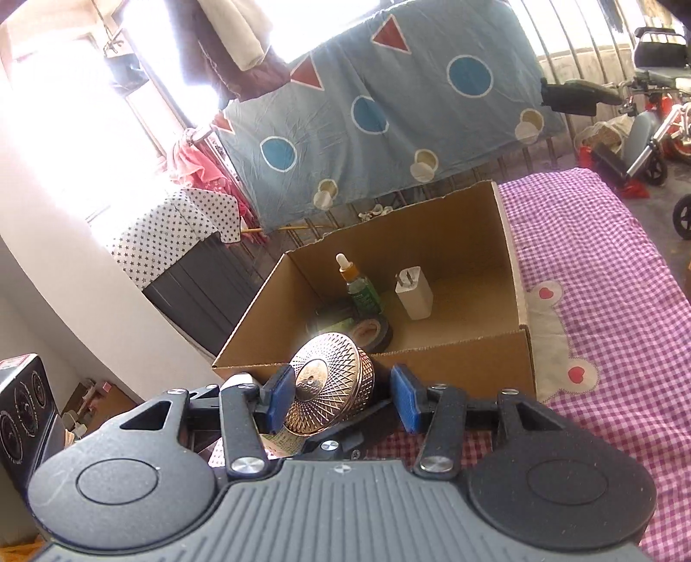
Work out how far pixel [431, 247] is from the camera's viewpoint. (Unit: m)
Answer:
I'd estimate 0.375m.
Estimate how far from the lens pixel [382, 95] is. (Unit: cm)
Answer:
I'd say 125.8cm.
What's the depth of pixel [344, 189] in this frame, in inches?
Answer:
Approximately 64.5in.
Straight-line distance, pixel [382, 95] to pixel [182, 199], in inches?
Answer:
Around 38.8in.
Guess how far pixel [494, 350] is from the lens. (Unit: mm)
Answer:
The depth is 175mm.
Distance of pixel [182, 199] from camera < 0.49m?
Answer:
No.
